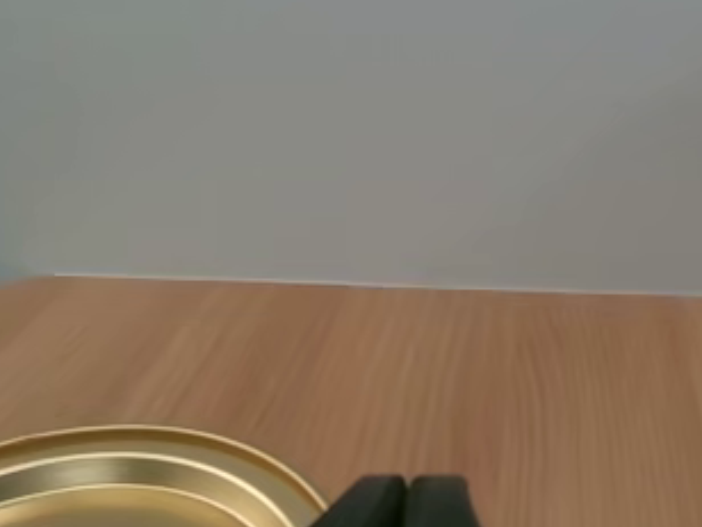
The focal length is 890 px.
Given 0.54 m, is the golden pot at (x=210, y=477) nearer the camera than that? Yes.
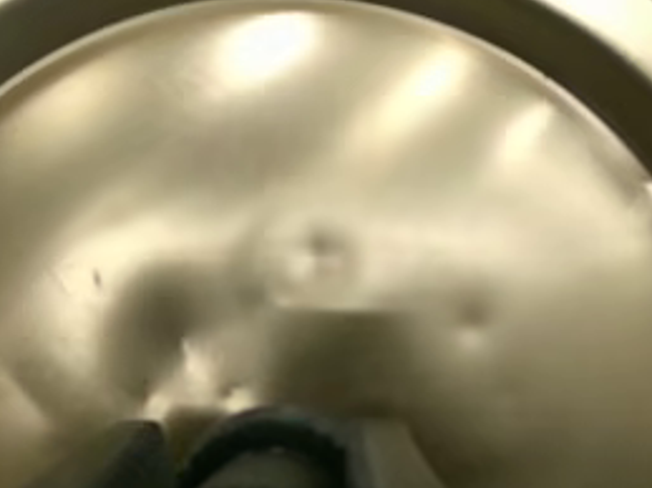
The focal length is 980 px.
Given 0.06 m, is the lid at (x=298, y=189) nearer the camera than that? No.
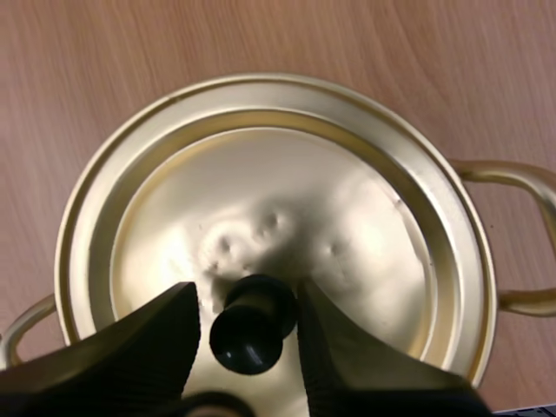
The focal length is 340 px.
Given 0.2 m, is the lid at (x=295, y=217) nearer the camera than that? Yes.
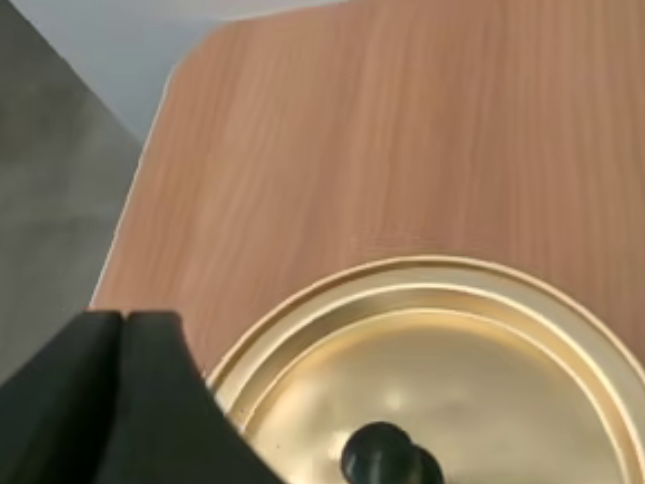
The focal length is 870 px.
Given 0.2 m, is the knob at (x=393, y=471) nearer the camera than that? No.
